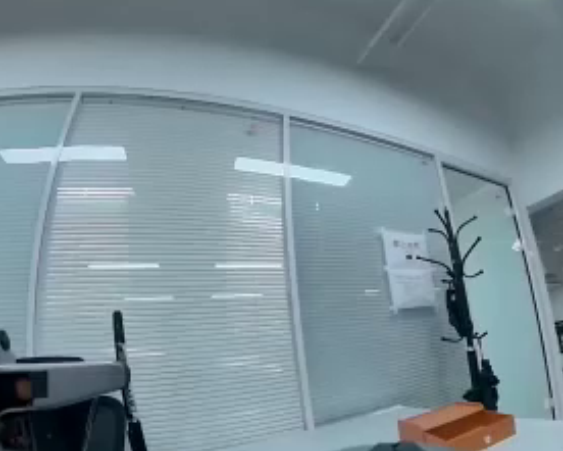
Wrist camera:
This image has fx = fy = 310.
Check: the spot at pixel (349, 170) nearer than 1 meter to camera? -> no
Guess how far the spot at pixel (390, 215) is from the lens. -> 1.77 meters
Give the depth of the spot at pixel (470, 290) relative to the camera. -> 1.83 meters
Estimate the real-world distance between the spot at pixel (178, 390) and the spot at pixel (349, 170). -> 1.44 meters
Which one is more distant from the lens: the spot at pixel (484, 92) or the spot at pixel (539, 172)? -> the spot at pixel (484, 92)
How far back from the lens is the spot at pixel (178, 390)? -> 1.16 meters
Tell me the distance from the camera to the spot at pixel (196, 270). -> 1.39 meters
